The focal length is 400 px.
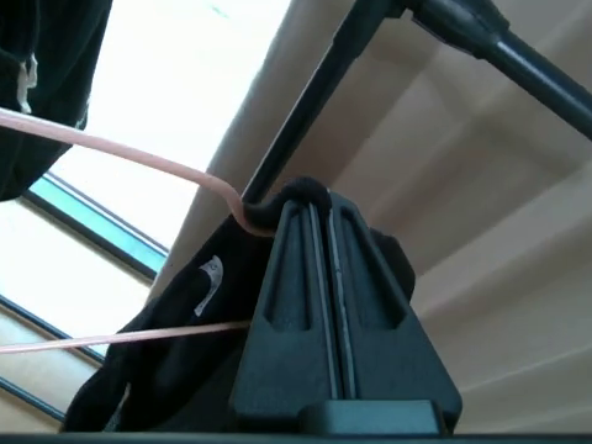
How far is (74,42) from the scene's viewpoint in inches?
19.51

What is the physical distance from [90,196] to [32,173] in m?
0.74

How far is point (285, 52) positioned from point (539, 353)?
0.55 meters

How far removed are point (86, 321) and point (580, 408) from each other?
1.18m

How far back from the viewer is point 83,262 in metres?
1.24

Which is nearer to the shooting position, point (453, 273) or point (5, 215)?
point (453, 273)

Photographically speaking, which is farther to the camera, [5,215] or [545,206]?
[5,215]

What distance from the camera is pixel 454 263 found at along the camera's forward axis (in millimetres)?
573

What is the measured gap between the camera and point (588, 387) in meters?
0.61

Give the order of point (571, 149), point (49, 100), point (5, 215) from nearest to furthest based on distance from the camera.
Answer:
point (571, 149) < point (49, 100) < point (5, 215)

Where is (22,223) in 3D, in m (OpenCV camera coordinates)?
(-0.846, 0.006, 1.211)

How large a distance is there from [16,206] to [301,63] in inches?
45.32

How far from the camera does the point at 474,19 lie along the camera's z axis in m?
0.23

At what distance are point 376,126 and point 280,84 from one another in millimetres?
140

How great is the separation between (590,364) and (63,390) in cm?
115.2

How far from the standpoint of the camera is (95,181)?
127.4 cm

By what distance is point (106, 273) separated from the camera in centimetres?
125.5

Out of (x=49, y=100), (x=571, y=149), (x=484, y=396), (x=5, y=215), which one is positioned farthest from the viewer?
(x=5, y=215)

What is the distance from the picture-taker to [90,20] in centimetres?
48.9

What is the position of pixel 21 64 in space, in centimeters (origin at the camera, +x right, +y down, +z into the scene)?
(-27.7, -15.9, 39.3)

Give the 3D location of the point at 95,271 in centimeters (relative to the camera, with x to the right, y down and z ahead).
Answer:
(-62.9, 15.7, 123.8)

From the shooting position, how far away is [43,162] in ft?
2.05
